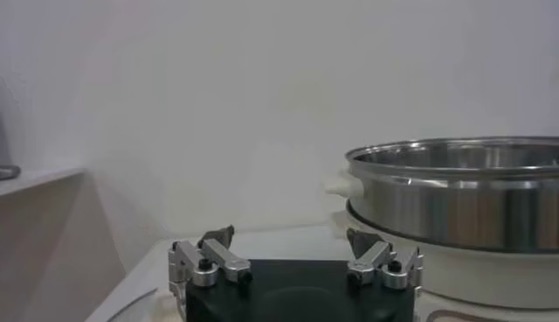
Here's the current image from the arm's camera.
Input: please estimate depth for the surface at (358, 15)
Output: 26.0 inches.
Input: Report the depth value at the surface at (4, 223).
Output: 30.4 inches.
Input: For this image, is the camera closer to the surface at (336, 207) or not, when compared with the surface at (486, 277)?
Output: No.
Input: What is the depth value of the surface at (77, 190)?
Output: 29.7 inches.
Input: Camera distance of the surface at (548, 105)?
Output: 27.3 inches.
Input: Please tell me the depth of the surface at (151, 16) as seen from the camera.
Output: 26.7 inches.
